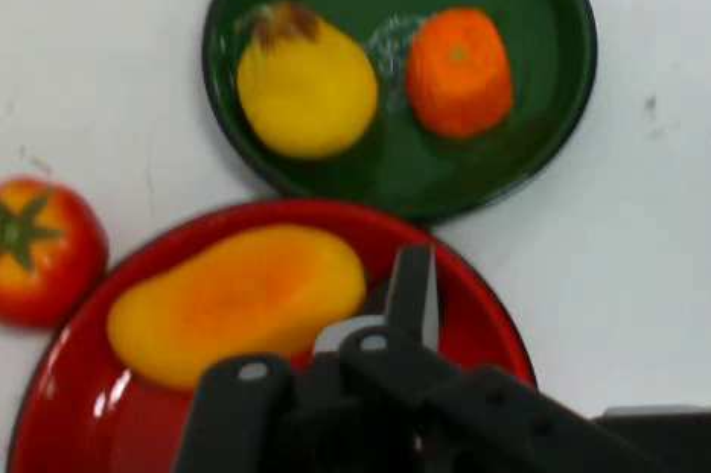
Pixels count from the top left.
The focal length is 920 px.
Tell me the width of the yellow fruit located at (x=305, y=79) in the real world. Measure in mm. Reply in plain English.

Just about 73mm.

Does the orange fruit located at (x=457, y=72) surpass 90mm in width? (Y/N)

N

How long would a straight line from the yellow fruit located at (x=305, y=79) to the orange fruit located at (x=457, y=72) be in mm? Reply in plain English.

That's roughly 82mm.

